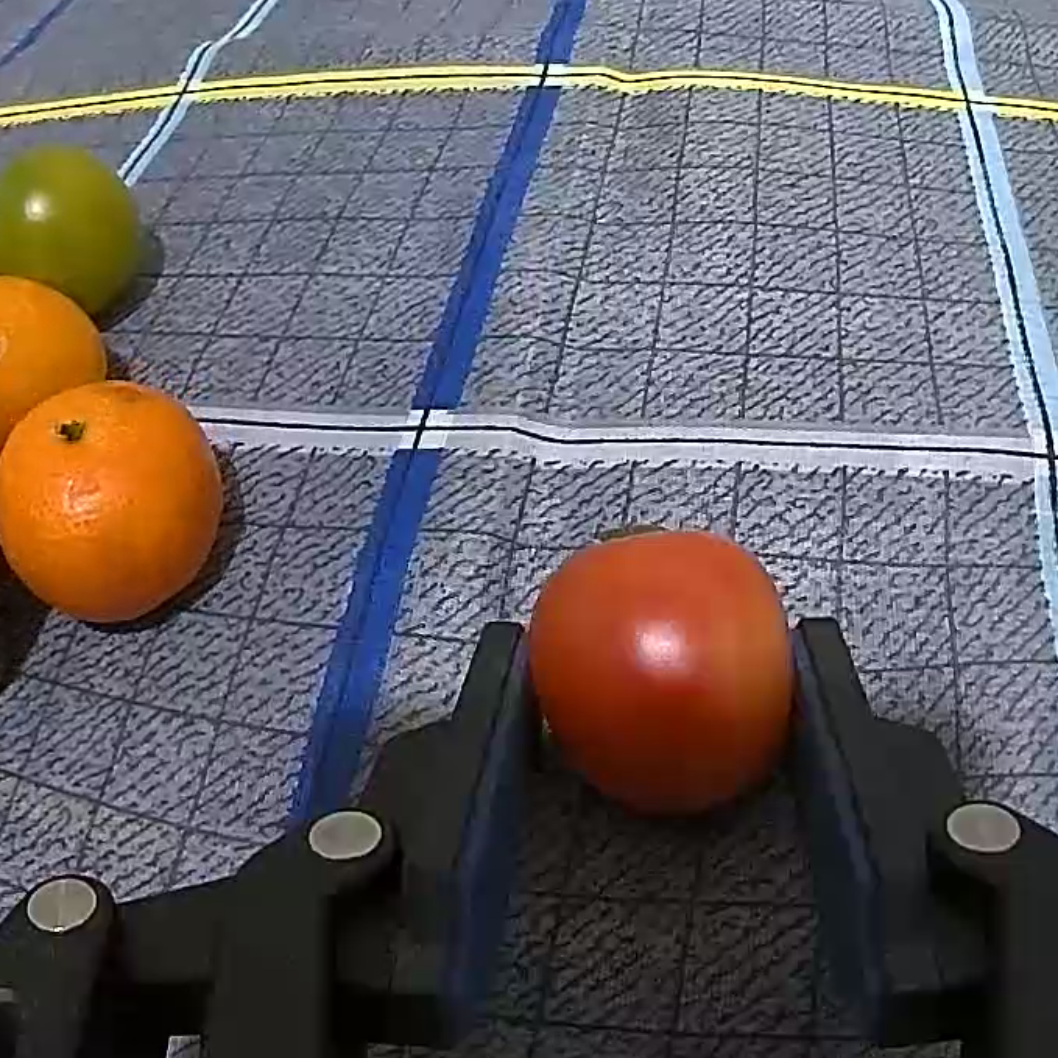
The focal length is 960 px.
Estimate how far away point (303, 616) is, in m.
0.135
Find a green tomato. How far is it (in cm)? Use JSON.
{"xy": [58, 223], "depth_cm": 15.8}
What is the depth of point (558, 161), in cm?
20.3
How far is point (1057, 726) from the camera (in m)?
0.120
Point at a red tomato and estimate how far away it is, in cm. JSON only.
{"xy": [656, 631], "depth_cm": 10.2}
